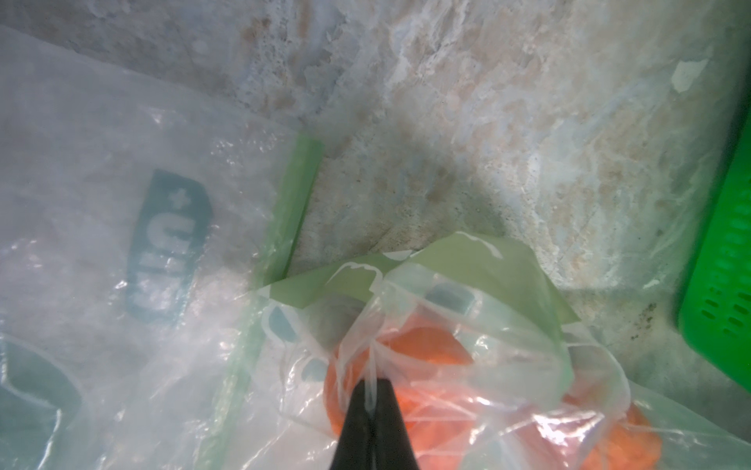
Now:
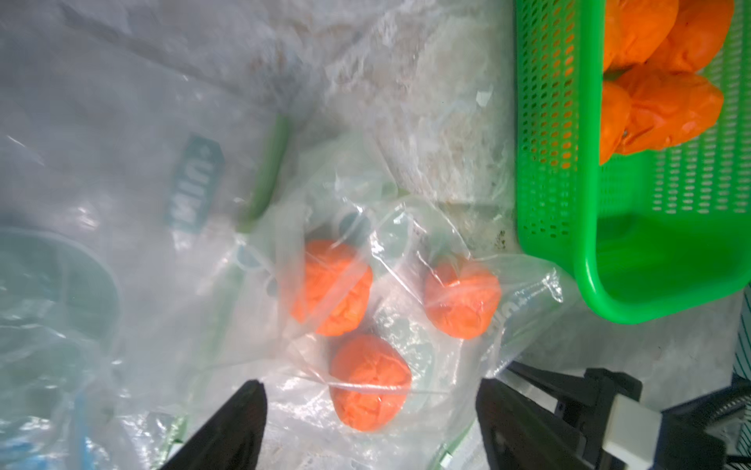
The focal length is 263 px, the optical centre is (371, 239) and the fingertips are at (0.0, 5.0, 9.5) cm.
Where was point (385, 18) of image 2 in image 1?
out of view
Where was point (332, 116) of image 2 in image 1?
[397, 125]
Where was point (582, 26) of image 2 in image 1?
out of view
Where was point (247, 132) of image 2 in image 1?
[246, 163]
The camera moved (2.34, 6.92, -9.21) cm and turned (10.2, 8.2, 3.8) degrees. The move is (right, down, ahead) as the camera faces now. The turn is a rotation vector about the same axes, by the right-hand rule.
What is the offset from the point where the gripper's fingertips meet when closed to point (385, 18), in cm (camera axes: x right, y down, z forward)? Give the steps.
Same point in image 1: out of view, so can't triangulate
Depth ≈ 22.4 cm
Right of the camera ≈ 1.2 cm
Down from the camera ≈ -17.6 cm
Offset = (right, down, depth) - fingertips = (1.2, -17.6, 22.4) - (0.0, 5.0, 9.5) = (1.2, -22.6, 12.9) cm
Between the fingers? no
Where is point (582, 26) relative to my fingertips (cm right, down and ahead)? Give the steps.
Same point in image 1: out of view, so can't triangulate
Depth ≈ 17.5 cm
Right of the camera ≈ 14.1 cm
Down from the camera ≈ -13.3 cm
Offset = (right, down, depth) - fingertips = (14.1, -13.3, 17.5) - (0.0, 5.0, 9.5) = (14.1, -18.3, 8.0) cm
Between the fingers? no
